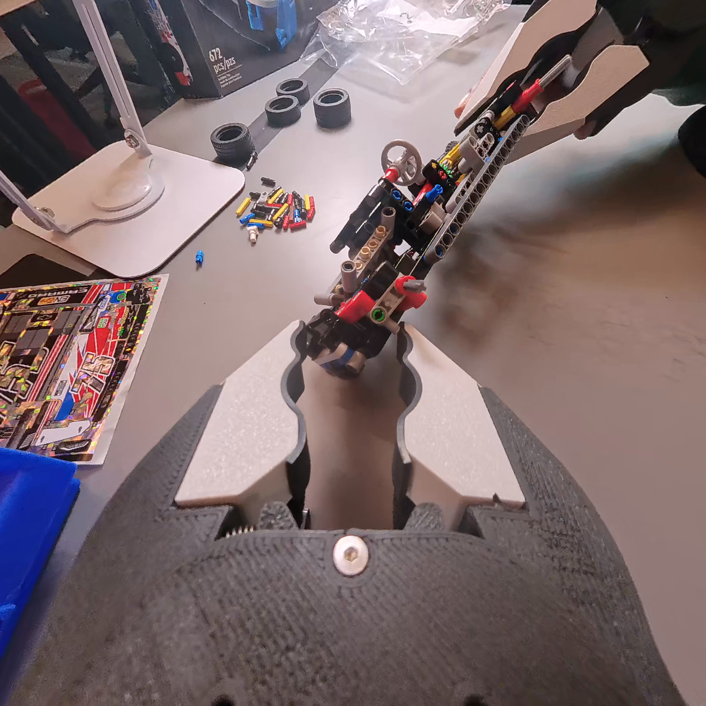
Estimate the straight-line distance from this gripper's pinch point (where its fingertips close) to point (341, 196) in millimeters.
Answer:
202

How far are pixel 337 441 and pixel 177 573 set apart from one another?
140 mm

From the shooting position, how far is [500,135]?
19.4cm

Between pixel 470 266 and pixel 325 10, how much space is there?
1.624 feet

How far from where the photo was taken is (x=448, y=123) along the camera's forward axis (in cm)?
33.6

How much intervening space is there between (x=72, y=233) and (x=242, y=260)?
0.190 m

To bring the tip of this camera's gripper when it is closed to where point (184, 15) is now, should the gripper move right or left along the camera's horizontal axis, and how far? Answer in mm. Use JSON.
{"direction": "left", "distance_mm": 198}

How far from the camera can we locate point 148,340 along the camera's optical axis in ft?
0.769

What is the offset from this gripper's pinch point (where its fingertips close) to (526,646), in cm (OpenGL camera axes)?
(2.4, -5.5, 11.2)

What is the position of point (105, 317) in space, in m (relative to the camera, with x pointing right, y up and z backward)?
(-0.208, 0.029, -0.249)

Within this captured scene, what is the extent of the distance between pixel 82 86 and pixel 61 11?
2.222 ft

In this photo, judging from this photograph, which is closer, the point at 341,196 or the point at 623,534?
the point at 623,534

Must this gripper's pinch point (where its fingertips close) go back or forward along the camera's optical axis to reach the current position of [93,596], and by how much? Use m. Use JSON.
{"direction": "back", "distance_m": 0.104}

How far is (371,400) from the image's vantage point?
0.196 m

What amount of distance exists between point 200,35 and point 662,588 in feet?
2.111

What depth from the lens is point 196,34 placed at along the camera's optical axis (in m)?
0.361

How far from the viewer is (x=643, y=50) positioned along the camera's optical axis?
0.182m

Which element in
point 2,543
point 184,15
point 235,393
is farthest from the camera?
point 184,15

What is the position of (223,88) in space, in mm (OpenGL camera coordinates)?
(-179, 368, -411)

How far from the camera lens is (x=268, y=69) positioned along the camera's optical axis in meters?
0.434

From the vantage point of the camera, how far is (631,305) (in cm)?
21.0

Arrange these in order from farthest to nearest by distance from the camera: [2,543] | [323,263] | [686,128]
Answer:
[686,128] > [323,263] > [2,543]

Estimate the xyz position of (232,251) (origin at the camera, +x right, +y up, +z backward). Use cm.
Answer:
(-11.1, 9.4, -27.3)

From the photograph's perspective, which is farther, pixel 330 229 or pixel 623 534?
pixel 330 229

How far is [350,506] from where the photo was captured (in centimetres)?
16.8

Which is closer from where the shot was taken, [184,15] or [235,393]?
[235,393]

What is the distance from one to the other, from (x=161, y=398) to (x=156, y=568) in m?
0.188
